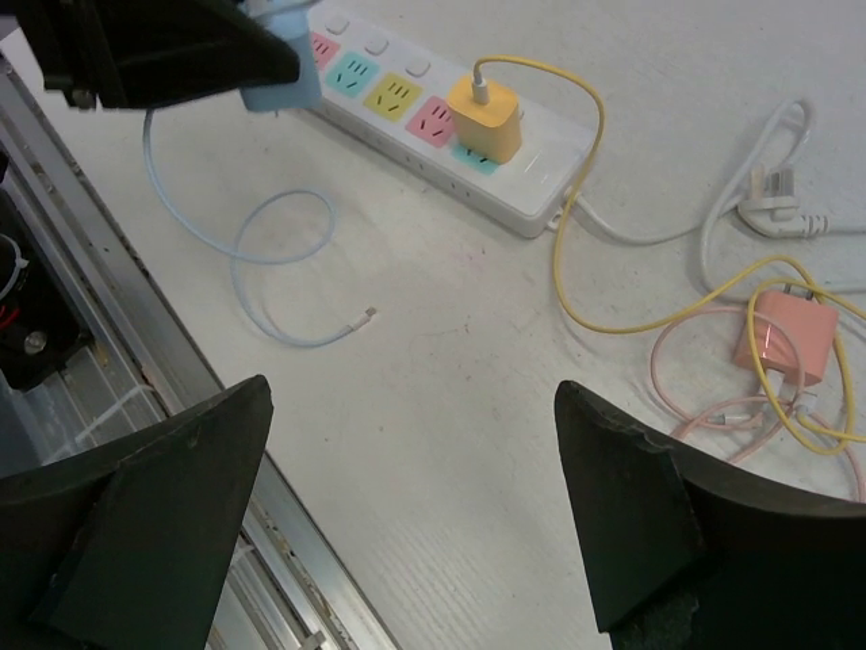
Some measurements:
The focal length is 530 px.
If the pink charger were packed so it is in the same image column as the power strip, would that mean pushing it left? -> yes
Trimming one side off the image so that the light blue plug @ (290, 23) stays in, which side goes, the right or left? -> right
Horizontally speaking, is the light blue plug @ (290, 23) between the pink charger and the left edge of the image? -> yes
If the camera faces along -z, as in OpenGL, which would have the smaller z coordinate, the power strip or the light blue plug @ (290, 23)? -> the power strip
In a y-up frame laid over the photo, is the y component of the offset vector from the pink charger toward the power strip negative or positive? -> positive
